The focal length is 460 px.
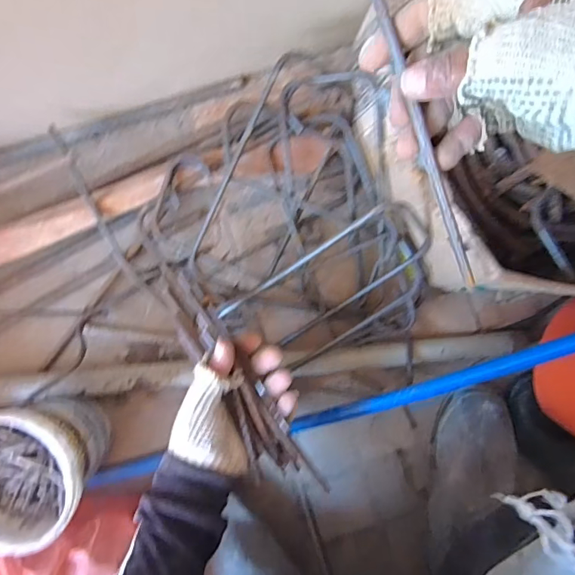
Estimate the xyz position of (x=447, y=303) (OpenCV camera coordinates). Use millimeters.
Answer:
(196, 22, 559)

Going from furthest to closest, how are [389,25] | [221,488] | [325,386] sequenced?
[325,386] → [221,488] → [389,25]

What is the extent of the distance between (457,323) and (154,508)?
1.332 feet

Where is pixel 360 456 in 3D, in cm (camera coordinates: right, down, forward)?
(9.2, 21.5, 56.2)

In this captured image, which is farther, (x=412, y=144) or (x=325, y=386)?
(x=325, y=386)

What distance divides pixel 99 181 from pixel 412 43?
1.391ft

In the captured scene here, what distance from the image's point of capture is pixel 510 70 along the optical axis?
0.726ft

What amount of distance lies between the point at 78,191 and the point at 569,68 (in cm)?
44.9

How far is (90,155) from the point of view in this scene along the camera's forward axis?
0.561 m

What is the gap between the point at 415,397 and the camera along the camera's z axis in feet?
1.535

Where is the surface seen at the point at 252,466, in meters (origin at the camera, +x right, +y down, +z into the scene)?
(-0.032, 0.169, 0.416)

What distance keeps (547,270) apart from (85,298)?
50.4 centimetres

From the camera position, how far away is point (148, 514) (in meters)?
0.371

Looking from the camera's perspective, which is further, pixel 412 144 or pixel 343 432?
pixel 343 432

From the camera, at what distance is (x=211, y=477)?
39.5 cm

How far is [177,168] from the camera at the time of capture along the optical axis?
49.5 centimetres

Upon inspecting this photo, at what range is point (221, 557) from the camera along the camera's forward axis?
1.591 feet

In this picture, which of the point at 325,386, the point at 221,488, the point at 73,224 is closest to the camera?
the point at 221,488

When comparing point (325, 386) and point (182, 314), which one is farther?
point (325, 386)

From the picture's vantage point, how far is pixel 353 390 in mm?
569

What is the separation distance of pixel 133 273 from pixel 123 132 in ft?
0.560

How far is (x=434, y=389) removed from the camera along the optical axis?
0.462m

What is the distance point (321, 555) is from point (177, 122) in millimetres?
570
